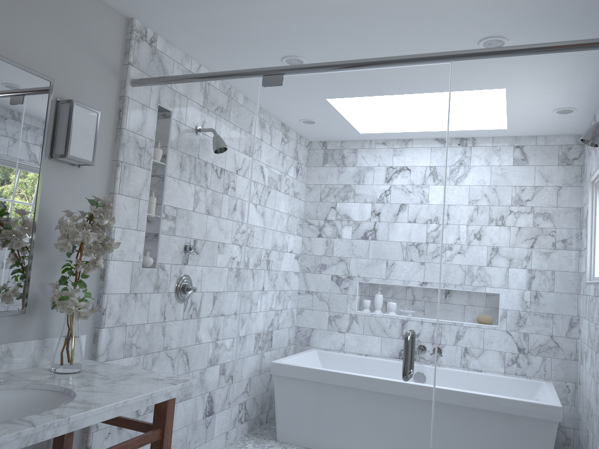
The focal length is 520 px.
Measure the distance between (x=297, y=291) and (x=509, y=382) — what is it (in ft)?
8.38

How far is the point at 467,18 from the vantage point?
235cm

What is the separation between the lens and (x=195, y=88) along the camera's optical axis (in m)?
6.66

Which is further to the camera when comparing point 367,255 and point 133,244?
point 367,255

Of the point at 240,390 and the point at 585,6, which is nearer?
the point at 585,6

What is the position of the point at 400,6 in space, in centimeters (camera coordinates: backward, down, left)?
(-229, -96, -45)

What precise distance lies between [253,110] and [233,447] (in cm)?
416

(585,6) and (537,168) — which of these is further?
(537,168)

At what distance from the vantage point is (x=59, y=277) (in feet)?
7.46

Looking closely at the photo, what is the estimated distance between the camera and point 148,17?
2580mm

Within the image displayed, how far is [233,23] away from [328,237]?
4.30 metres

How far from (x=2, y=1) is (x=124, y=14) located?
26.5 inches

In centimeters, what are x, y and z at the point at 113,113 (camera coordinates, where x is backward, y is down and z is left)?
(-254, -54, 91)

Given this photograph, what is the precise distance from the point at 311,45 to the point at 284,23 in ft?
0.89

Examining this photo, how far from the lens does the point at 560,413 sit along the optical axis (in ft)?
15.2

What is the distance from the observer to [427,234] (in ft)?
20.8

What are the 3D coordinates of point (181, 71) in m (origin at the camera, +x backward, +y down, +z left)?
(-2.96, -0.88, 0.68)

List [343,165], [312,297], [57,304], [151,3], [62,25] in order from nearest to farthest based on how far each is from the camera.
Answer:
[57,304], [62,25], [151,3], [312,297], [343,165]

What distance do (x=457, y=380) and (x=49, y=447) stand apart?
4.23 m

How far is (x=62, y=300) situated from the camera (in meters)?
2.02

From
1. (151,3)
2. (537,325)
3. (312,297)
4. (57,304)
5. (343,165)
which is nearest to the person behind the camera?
(57,304)

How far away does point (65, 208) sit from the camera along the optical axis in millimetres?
2287

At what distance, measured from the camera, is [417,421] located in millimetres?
4665
